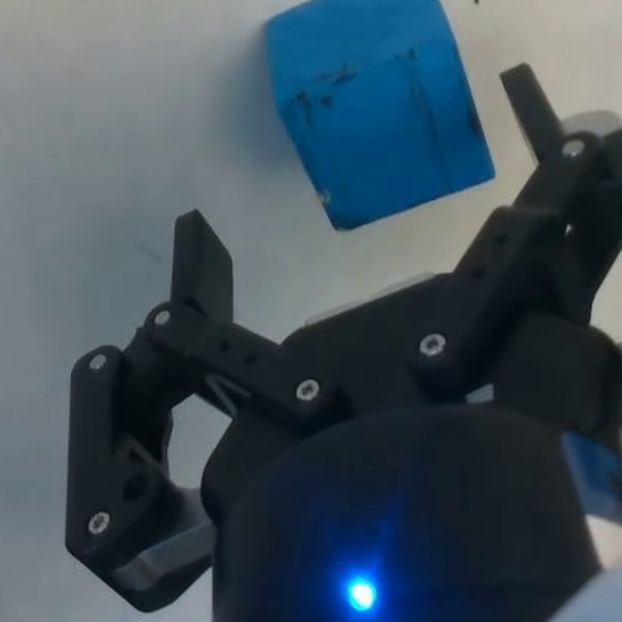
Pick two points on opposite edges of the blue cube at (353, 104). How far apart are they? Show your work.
True size ~ 4.8 cm
Edges: (288, 130), (461, 63)
Size in the image = sqrt((461 - 288)**2 + (130 - 63)**2) = 186 px
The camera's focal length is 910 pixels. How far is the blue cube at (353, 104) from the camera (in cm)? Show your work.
Distance from the camera = focal length * true size / size in the image = 910 * 4.8 / 186 = 23.5 cm
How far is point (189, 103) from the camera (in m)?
0.299
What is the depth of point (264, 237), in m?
0.335
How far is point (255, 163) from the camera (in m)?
0.315
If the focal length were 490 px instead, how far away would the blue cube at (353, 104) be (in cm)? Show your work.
Distance from the camera = focal length * true size / size in the image = 490 * 4.8 / 186 = 12.6 cm
